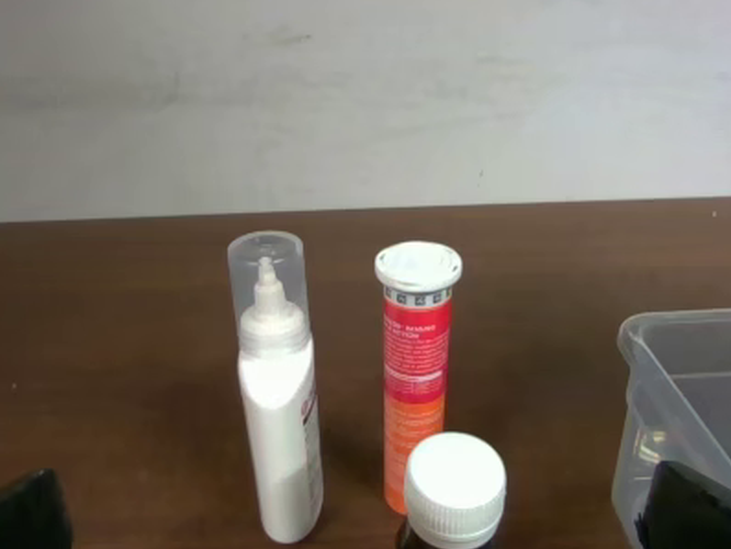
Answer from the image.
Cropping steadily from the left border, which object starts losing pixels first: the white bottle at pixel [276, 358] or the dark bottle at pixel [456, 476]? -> The white bottle
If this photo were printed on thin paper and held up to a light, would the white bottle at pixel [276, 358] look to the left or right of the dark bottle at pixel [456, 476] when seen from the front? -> Left
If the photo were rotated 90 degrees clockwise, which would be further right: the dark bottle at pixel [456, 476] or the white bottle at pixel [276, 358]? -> The white bottle
